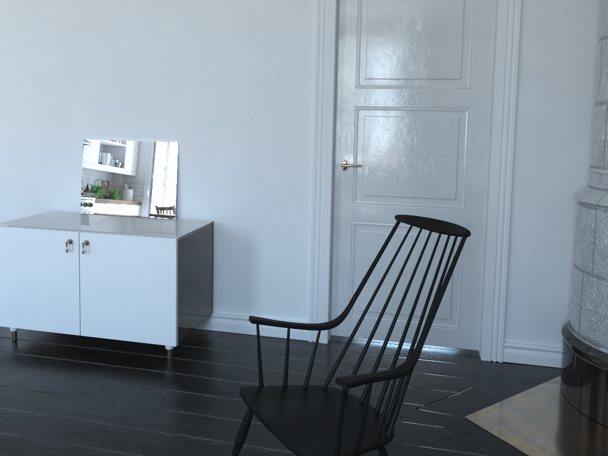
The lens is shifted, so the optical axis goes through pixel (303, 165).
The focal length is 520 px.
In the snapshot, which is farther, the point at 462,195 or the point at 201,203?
the point at 201,203

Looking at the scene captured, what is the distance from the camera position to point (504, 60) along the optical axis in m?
2.96

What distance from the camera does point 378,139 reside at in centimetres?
322

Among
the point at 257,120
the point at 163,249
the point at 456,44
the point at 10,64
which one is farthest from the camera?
the point at 10,64

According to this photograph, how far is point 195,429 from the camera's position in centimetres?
234

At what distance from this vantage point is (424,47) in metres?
3.12

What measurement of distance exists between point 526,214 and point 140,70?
2.57 meters

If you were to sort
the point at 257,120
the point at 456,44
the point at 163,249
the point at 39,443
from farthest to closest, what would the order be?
the point at 257,120, the point at 456,44, the point at 163,249, the point at 39,443

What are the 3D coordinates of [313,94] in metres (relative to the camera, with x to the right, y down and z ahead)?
(0.06, -0.44, 3.23)

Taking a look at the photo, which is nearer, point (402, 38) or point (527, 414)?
point (527, 414)

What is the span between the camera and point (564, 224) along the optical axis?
2979 millimetres

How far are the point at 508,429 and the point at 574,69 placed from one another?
75.1 inches

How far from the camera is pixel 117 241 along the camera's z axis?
2951mm

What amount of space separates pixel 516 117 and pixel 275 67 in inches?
57.6

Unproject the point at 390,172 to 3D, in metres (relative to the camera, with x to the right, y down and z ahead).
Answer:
(0.53, 0.04, 3.21)

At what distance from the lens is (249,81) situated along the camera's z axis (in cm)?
330

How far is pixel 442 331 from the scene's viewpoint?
10.6 feet

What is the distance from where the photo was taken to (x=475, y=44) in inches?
120

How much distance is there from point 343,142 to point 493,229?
3.34ft

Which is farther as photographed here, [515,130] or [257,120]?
[257,120]

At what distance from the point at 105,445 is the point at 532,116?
2706 millimetres

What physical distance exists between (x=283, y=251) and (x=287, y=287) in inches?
9.1

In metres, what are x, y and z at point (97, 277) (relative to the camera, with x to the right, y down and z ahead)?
(-1.18, 0.64, 2.99)
